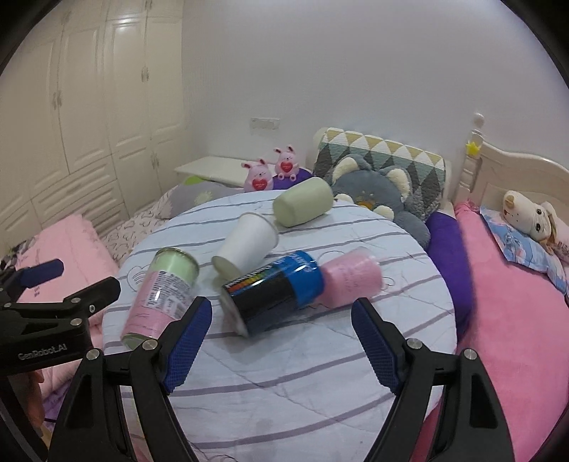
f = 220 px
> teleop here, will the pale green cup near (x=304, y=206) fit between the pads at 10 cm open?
Yes
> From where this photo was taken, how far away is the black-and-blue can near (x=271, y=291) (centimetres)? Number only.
22.1
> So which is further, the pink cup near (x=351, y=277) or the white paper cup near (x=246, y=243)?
white paper cup
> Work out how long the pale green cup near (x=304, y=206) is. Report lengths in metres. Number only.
0.124
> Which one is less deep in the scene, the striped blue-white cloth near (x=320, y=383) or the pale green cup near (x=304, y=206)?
striped blue-white cloth
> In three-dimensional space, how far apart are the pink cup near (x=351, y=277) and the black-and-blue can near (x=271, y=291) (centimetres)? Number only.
9.3
